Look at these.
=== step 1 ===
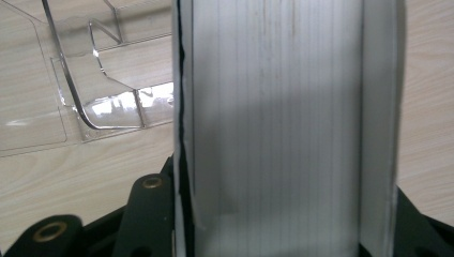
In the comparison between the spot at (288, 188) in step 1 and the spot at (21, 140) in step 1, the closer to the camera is the spot at (288, 188) in step 1.
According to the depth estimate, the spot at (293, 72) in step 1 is 2.5 inches from the camera.
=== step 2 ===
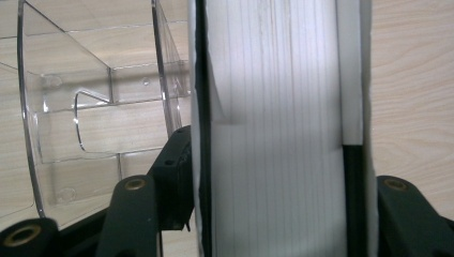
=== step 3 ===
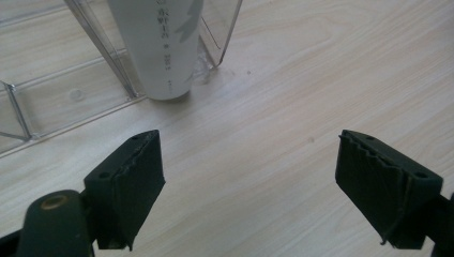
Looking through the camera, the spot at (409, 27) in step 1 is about 11.3 inches away.
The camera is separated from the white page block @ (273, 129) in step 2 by 2.6 inches.
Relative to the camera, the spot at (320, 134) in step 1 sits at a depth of 2.6 inches.
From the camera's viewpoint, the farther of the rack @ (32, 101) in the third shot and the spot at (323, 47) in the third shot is the spot at (323, 47) in the third shot.
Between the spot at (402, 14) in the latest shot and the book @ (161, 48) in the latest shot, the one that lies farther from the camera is the spot at (402, 14) in the latest shot.
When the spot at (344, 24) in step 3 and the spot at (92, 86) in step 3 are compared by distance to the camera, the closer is the spot at (92, 86) in step 3.
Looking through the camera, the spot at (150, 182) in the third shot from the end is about 2.9 inches away.
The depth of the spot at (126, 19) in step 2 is 10.4 inches.
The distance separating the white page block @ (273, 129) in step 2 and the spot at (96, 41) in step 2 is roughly 10.7 inches.
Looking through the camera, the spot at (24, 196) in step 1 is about 10.6 inches away.
